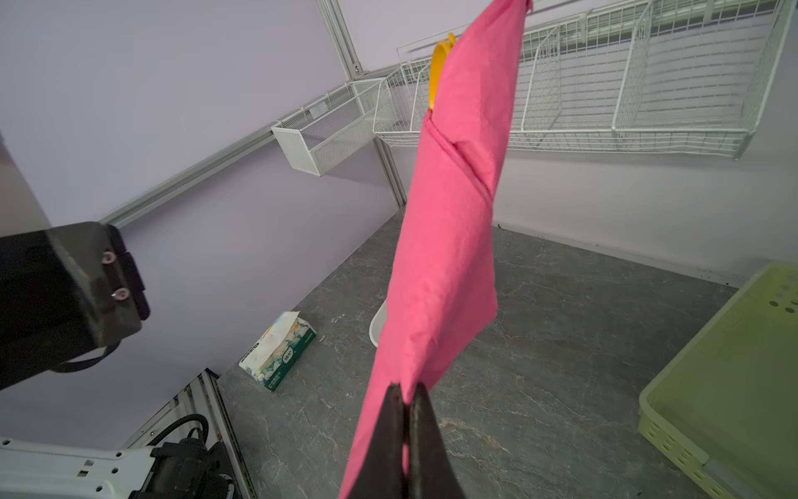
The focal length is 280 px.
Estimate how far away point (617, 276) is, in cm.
52.6
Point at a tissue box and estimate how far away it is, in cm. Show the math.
Position in the image: (278, 349)
Edges: (263, 334), (296, 361)
Apparent size = sqrt((296 - 263)^2 + (361 - 334)^2) = 43 px
True size: about 9.1 cm
Distance from the camera = focal length * true size / apparent size = 280 * 9.1 / 43 = 59.3 cm
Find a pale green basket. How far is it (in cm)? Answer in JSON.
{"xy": [719, 404], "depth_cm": 35.2}
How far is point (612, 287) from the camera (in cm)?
51.5
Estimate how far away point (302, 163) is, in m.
0.65
